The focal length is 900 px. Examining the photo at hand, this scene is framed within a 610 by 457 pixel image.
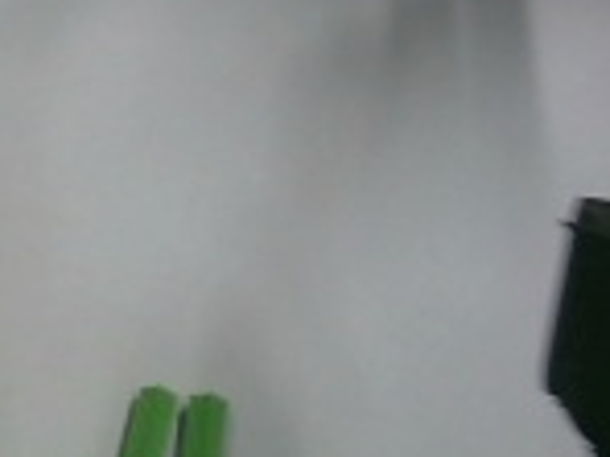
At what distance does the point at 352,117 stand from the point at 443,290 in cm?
4.9

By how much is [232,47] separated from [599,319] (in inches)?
5.85

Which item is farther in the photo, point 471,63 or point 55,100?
point 471,63

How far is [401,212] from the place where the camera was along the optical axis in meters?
0.207

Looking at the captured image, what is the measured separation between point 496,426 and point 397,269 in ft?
0.122

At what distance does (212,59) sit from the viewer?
219mm

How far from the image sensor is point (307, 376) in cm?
17.7

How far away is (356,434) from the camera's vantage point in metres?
0.173

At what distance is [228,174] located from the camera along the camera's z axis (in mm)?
201

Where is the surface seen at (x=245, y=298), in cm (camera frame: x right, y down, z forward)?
(-1.3, 1.4, 18.4)

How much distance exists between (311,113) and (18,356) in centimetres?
9.3

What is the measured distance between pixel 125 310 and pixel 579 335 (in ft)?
0.331

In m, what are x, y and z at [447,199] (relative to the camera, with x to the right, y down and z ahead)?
(0.031, -0.007, 0.212)

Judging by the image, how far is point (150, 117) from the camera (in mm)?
205

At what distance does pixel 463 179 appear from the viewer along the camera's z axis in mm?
217

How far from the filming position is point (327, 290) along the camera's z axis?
190 mm

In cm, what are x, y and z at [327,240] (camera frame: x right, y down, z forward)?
(0.4, 0.3, 19.7)

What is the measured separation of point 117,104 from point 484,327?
9.4cm

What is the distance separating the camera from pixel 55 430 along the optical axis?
6.21 inches
